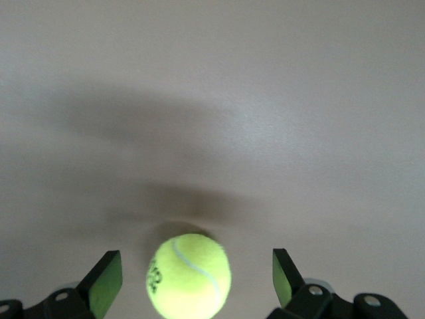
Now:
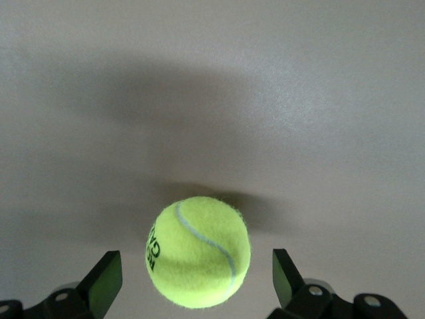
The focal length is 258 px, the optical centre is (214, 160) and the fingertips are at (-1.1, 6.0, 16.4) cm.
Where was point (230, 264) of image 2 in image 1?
[216, 287]
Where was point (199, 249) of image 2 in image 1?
[192, 276]
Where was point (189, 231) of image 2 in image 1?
[184, 262]
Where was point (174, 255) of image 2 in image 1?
[172, 281]
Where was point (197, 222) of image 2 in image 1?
[190, 255]
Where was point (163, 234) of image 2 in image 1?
[163, 264]
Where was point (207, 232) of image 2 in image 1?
[198, 262]
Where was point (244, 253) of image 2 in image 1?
[226, 278]
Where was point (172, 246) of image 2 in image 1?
[171, 274]
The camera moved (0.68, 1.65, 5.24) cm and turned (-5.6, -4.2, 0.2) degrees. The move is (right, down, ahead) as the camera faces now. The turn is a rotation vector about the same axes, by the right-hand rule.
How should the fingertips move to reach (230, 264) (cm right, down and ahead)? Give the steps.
Same point in image 1: (216, 287)
Lens distortion: small
Without the rotation = (216, 287) rotated by (5.6, 4.2, -0.2) degrees = (235, 257)
Parallax in y = 257 - 264 = -7 px, too small to triangulate
Depth ≈ 14.7 cm
Right of the camera = (x - centre x) * depth / focal length = (230 - 214) * 14.7 / 258 = 0.9 cm
Down from the camera = (y - centre y) * depth / focal length = (264 - 160) * 14.7 / 258 = 5.9 cm
From the fingertips = (right, down, depth) - fingertips = (0.9, 5.9, 14.7) - (-1.1, 6.0, 16.4) = (2.0, -0.1, -1.7) cm
Would the fingertips close on that exact spot? yes
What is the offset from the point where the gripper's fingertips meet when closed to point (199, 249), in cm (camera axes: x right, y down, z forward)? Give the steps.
Same point in image 1: (192, 276)
Lens distortion: small
Without the rotation = (192, 276) rotated by (5.6, 4.2, -0.2) degrees = (212, 247)
Parallax in x = 212 - 199 = 13 px
Pixels from centre = 212 - 214 = -2 px
Depth = (focal length * move right - pixels from centre * move ahead) / parallax = (258 * 0.68 - (-2) * 5.24) / 13 = (175.44 - (-10.48)) / 13 = 185.92 / 13 = 14.3 cm
Right of the camera = (x - centre x) * depth / focal length = (199 - 214) * 14.3 / 258 = -0.8 cm
Down from the camera = (y - centre y) * depth / focal length = (249 - 160) * 14.3 / 258 = 4.9 cm
From the fingertips = (right, down, depth) - fingertips = (-0.8, 4.9, 14.3) - (-1.1, 6.0, 16.4) = (0.3, -1.1, -2.1) cm
Would the fingertips close on that exact spot? maybe
